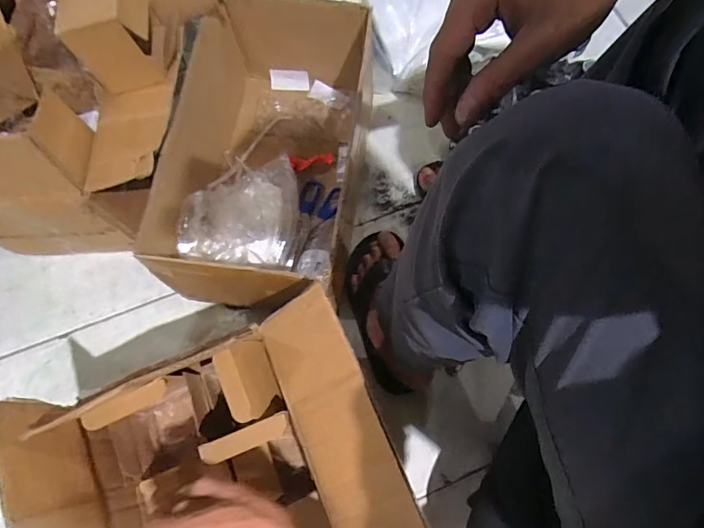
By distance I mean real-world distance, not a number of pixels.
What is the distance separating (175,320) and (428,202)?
1.704 ft

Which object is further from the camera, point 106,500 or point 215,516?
point 106,500

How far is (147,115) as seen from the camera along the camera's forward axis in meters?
0.59

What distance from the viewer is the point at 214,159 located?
736 mm

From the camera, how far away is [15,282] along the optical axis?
71.2 centimetres

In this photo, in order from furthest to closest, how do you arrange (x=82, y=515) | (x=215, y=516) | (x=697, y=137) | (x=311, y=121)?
(x=311, y=121), (x=82, y=515), (x=215, y=516), (x=697, y=137)

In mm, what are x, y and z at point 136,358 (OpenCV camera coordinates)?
(-306, 137, 678)

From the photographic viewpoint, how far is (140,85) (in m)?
0.59

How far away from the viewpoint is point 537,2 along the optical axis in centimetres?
23.6

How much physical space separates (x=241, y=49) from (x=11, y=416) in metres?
0.57

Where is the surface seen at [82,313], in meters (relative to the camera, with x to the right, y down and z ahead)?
(-0.388, 0.074, 0.696)

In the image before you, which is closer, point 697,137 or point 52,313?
point 697,137

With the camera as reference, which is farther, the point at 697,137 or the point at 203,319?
the point at 203,319

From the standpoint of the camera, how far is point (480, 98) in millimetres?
259

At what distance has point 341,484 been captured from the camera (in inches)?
16.70

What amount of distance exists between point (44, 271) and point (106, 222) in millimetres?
179

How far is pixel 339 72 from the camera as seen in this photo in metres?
0.76

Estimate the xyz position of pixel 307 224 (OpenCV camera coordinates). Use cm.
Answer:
(-6.7, -6.0, 71.4)

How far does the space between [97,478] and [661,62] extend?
2.002ft

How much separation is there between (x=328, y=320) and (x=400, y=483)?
0.16 metres

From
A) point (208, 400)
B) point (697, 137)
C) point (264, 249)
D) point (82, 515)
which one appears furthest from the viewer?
point (264, 249)

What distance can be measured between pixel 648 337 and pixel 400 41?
758 mm

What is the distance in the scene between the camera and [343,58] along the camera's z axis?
0.73 meters
